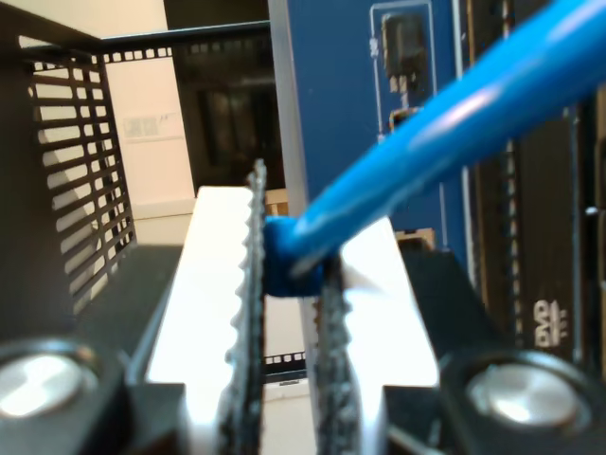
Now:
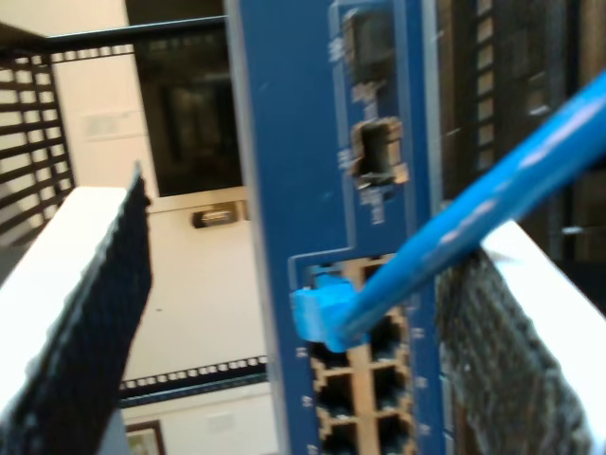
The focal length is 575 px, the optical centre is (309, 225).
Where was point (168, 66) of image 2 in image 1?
[207, 71]
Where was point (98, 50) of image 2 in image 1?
[144, 52]
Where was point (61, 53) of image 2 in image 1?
[109, 54]
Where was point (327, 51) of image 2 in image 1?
[368, 46]
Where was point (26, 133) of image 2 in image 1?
[80, 126]
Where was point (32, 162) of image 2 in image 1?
[86, 154]
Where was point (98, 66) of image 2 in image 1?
[139, 70]
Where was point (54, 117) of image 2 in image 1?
[103, 113]
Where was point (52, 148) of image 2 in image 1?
[103, 142]
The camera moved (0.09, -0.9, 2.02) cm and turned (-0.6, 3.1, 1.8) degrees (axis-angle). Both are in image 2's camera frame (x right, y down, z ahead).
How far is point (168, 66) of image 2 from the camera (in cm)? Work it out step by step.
Same point in image 1: (207, 71)
Lens distortion: small
Without the rotation = (207, 71) rotated by (0.6, -3.1, -1.8) degrees = (169, 67)
Shift in x = 169 − 168 = 1 px, too small to triangulate
Depth by eye ≈ 270.0 cm
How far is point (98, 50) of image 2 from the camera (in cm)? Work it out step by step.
Same point in image 1: (144, 52)
Lens distortion: small
Without the rotation = (144, 52) rotated by (0.6, -3.1, -1.8) degrees = (104, 48)
Shift in x = 104 − 98 = 6 px, too small to triangulate
Depth by eye ≈ 81.3 cm
